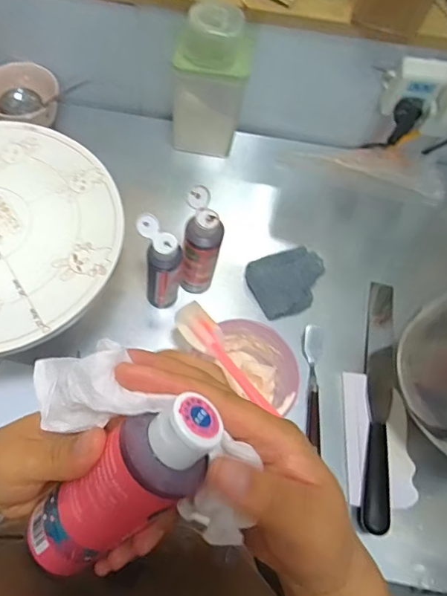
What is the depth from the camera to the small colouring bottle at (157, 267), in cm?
58.3
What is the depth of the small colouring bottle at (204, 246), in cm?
58.6
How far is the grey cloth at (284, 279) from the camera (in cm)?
63.7
